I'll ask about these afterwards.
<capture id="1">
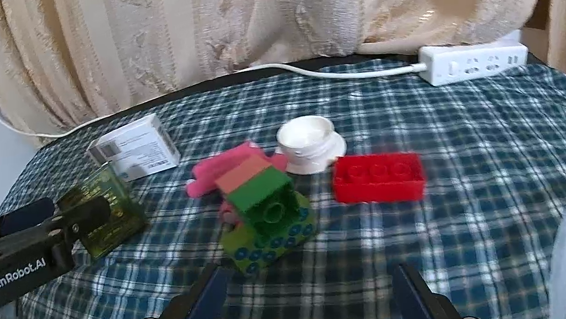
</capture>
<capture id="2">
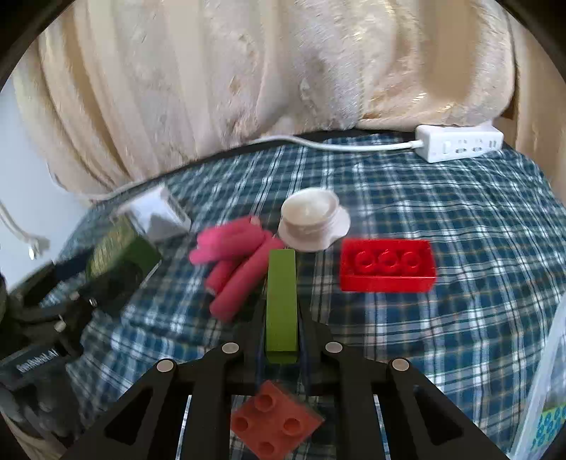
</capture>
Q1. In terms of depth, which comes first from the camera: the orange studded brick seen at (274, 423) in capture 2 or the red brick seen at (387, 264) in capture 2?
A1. The orange studded brick, by the look of it.

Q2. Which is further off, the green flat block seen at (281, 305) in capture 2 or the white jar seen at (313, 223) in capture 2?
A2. The white jar is further away.

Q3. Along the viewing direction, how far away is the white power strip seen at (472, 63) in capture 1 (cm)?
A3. It's about 29.7 cm away.

